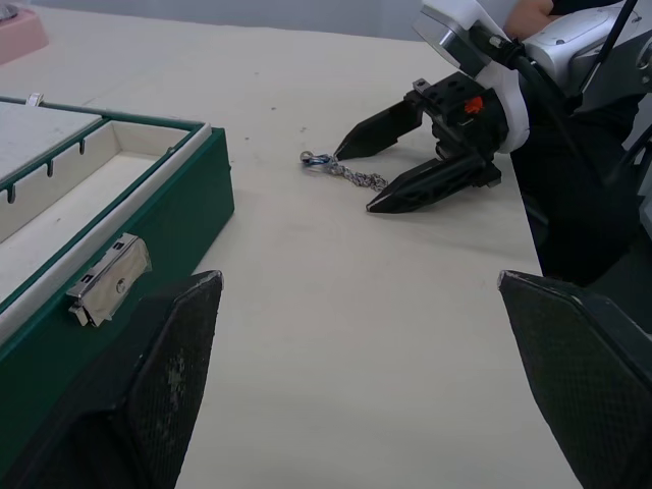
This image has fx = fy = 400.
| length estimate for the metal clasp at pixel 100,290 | 0.035 m |
